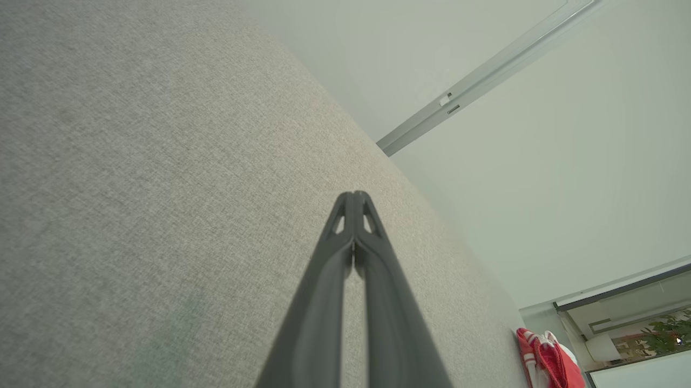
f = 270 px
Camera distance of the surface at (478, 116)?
0.717 meters
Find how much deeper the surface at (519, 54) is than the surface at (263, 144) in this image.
0.381 meters
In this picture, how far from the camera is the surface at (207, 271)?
0.152 meters
